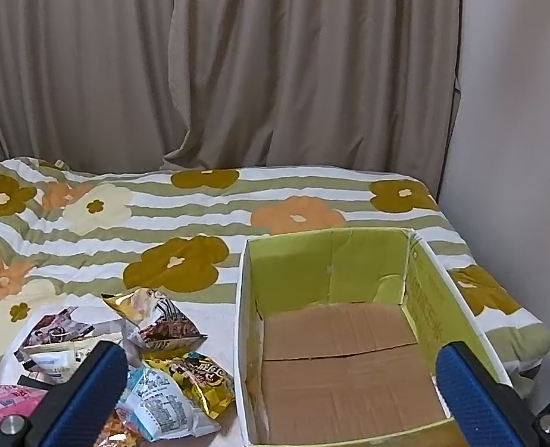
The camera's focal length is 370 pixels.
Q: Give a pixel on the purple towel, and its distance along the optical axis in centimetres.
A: not in frame
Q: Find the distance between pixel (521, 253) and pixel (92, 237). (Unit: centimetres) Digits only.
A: 134.3
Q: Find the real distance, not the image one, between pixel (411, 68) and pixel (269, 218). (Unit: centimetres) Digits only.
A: 86.1
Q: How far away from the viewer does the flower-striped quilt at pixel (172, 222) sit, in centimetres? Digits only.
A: 115.7
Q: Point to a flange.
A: not in frame
